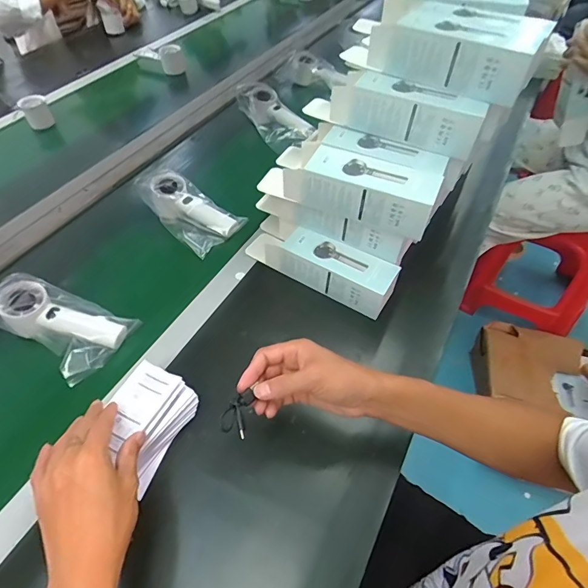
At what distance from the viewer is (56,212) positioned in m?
0.727

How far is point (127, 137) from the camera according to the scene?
1.689 m

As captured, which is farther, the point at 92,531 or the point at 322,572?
the point at 322,572

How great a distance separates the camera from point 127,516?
0.318 m

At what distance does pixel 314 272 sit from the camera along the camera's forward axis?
0.571m

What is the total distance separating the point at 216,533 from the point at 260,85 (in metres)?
0.868

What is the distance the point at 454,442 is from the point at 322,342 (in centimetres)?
92.3

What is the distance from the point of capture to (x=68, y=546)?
283 mm

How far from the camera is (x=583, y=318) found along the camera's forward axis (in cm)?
123.4

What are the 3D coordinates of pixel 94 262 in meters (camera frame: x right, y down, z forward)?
(-0.344, -0.054, 0.693)

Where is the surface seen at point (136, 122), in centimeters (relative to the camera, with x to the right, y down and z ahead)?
(-64.9, -70.7, 165.6)

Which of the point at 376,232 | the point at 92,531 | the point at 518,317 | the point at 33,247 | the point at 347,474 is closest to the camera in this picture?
the point at 92,531

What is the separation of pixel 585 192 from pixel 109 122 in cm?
165.7

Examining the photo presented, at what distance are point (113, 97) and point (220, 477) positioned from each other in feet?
5.295

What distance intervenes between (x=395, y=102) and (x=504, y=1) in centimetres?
18.3

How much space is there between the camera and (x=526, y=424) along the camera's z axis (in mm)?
398

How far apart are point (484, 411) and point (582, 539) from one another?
159 millimetres

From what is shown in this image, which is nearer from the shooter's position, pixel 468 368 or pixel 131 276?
pixel 131 276

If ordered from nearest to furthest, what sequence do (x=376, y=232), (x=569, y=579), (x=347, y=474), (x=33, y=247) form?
(x=569, y=579), (x=347, y=474), (x=376, y=232), (x=33, y=247)

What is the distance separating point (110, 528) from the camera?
301 mm

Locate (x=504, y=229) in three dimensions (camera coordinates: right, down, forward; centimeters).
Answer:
(59.3, -18.2, 113.3)

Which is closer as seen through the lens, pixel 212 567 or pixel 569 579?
pixel 569 579

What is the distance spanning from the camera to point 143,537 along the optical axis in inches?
15.11
